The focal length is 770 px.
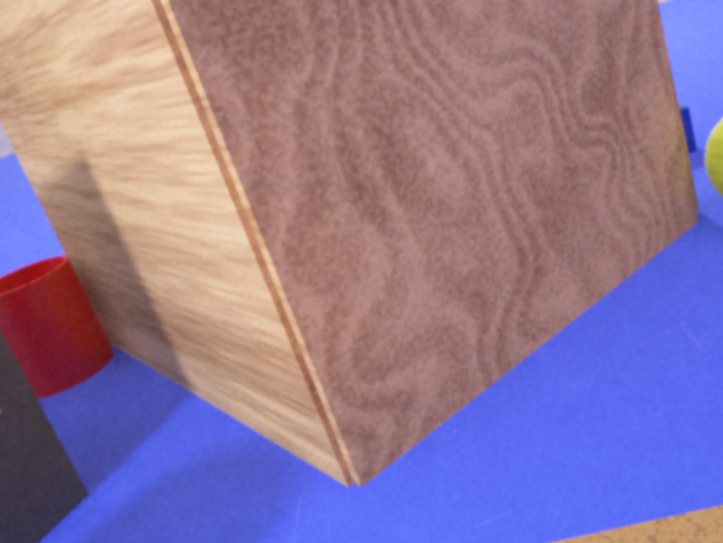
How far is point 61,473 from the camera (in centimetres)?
41.6

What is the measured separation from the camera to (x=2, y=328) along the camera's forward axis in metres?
0.56

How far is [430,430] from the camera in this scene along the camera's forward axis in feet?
1.23

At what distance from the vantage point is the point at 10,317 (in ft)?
1.83

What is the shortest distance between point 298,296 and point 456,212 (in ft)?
0.31

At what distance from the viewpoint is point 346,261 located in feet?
1.10

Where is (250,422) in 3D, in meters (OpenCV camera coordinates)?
(-0.061, 0.084, 0.432)

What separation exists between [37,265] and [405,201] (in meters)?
0.39

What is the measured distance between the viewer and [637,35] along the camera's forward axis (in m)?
0.43

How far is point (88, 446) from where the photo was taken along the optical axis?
484mm

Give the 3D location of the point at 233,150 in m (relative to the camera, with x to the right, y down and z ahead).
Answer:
(-0.050, -0.047, 0.299)

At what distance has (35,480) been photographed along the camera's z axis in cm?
40.3

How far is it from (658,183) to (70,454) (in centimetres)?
39.5
